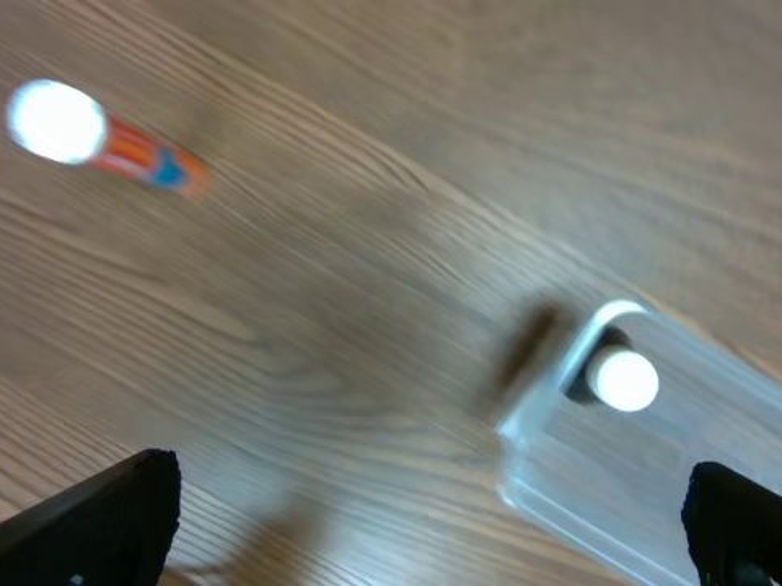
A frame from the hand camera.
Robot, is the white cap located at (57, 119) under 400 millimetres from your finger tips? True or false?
True
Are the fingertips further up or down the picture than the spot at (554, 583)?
Up
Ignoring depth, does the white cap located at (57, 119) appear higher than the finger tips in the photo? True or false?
True
